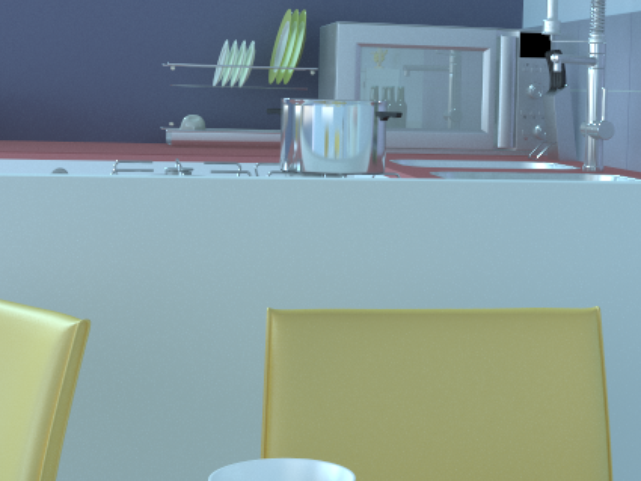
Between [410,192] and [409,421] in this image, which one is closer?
[409,421]

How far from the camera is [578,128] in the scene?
344cm

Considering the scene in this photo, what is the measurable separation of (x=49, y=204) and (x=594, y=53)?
1.58 m

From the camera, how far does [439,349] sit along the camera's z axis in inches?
53.6

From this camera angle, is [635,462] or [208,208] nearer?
[208,208]

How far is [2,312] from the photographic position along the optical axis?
4.53 ft

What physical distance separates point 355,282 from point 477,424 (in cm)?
47

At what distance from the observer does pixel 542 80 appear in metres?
3.65

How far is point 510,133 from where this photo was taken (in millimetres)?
3639

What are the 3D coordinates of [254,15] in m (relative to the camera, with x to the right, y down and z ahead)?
(-0.19, -0.65, 3.91)

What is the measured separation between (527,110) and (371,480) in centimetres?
245

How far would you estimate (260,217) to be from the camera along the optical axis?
1761mm

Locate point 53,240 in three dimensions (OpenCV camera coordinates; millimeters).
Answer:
(-331, -2, 1732)

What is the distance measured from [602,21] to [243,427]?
1530mm

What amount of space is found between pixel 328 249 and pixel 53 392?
1.91 feet

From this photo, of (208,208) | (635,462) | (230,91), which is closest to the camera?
(208,208)

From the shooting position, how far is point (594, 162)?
9.69 feet

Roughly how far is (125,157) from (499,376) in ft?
6.86

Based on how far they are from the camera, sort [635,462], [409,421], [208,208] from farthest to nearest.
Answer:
[635,462] → [208,208] → [409,421]

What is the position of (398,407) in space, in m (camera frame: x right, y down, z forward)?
(0.08, 0.16, 1.34)

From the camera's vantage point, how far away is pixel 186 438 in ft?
5.84

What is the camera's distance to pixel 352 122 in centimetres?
191

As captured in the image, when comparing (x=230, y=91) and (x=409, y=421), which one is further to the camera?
(x=230, y=91)
